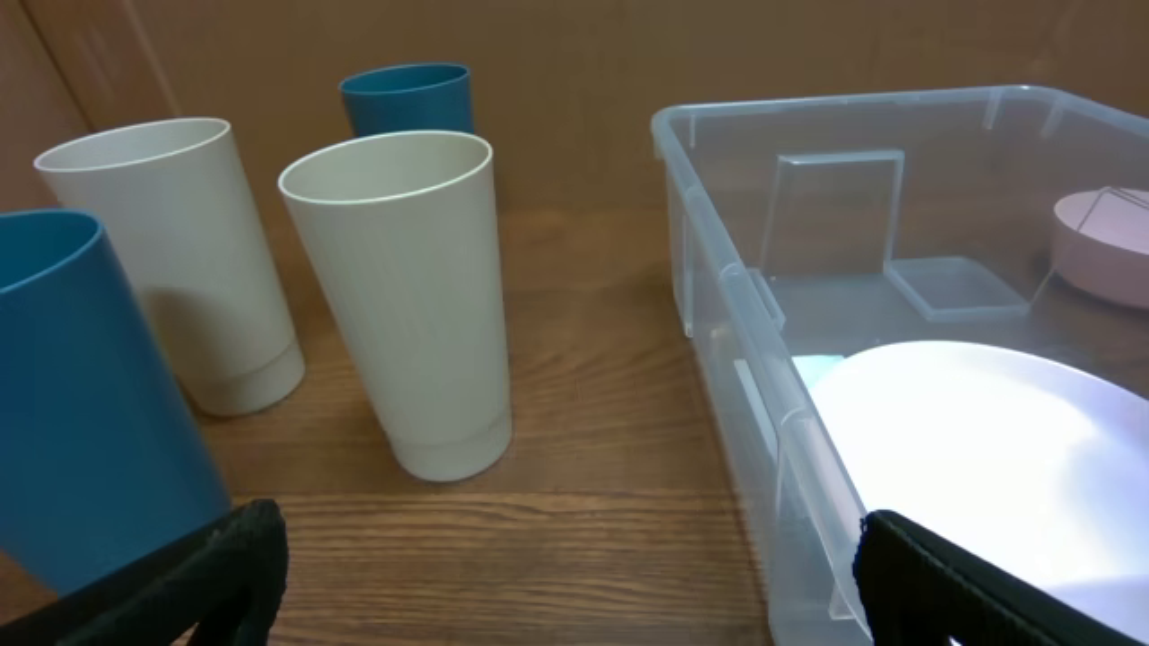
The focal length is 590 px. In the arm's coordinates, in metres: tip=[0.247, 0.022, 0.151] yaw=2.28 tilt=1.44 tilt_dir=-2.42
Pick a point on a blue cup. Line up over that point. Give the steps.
Blue cup: pixel (110, 476)
Spot straight below the gripper: below the picture
Gap right in the picture ~ -0.180 m
Gap up in the picture ~ 0.088 m
Picture right, in the arm's axes = (cos(yaw), sin(yaw)) = (cos(2.28), sin(2.28)) = (-0.651, 0.759)
Picture up, in the arm's axes = (-sin(yaw), cos(yaw)) = (-0.759, -0.651)
Move = gap right * picture right + gap up * picture up = -0.180 * (-0.651, 0.759) + 0.088 * (-0.759, -0.651) = (0.050, -0.194) m
New position = tip + move = (0.247, 0.022) + (0.050, -0.194) = (0.297, -0.172) m
Distance to move = sqrt(0.050**2 + (-0.194)**2) = 0.200 m
Lined up before moving (within 0.02 m)? 0.200 >= 0.02, so no
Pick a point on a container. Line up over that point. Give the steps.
Container: pixel (864, 205)
Spot straight below the gripper: below the picture
Gap right in the picture ~ 0.207 m
Gap up in the picture ~ 0.348 m
Picture right, in the arm's axes = (cos(yaw), sin(yaw)) = (cos(2.28), sin(2.28)) = (-0.651, 0.759)
Picture up, in the arm's axes = (-sin(yaw), cos(yaw)) = (-0.759, -0.651)
Move = gap right * picture right + gap up * picture up = 0.207 * (-0.651, 0.759) + 0.348 * (-0.759, -0.651) = (-0.399, -0.069) m
New position = tip + move = (0.247, 0.022) + (-0.399, -0.069) = (-0.152, -0.047) m
Distance to move = sqrt((-0.399)**2 + (-0.069)**2) = 0.405 m
Lined up before moving (within 0.02 m)? 0.405 >= 0.02, so no
